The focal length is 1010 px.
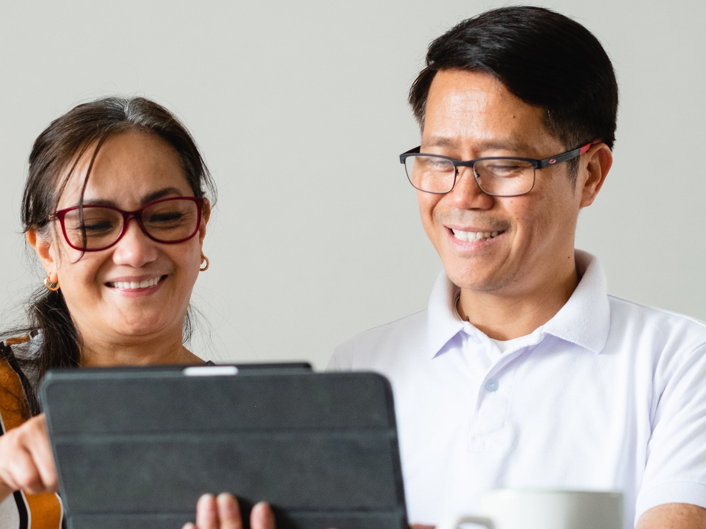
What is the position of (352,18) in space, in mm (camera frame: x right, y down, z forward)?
(-3, -762, 3162)

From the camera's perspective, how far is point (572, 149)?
59.9 inches

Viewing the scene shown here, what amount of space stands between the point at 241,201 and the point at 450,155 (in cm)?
162

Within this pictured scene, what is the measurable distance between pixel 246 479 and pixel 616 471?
0.77m

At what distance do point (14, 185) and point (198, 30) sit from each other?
74cm

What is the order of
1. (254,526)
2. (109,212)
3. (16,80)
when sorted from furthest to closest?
(16,80) → (109,212) → (254,526)

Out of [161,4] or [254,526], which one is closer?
[254,526]

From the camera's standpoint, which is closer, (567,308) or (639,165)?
(567,308)

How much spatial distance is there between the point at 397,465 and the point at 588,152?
89 cm

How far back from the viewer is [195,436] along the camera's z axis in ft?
2.58

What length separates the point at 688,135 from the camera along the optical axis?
124 inches

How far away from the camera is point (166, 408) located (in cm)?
78

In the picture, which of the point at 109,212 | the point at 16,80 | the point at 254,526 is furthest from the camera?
the point at 16,80

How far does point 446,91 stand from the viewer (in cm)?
153

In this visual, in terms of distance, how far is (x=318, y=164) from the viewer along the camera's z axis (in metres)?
3.08

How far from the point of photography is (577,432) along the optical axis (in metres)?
1.45

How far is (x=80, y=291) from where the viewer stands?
57.6 inches

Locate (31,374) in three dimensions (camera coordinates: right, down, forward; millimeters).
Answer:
(-475, 163, 1453)

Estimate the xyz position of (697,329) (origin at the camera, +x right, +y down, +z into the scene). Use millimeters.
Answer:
(498, 96, 1492)

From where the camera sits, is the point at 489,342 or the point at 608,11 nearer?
the point at 489,342

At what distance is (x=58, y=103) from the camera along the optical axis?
3063 mm

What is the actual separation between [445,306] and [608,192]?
166 cm

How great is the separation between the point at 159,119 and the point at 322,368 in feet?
4.62
